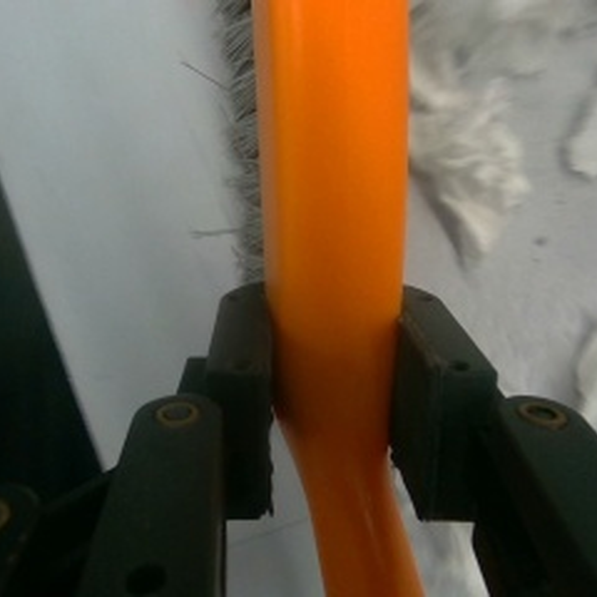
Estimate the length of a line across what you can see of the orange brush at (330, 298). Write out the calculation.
Physical span ≈ 2.3 cm
Edges: (267, 300), (401, 296)
Span in pixels = √((401 − 267)² + (300 − 296)²) = 134 px
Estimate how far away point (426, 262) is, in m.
0.16
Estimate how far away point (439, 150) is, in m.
0.16
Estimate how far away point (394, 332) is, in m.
0.09
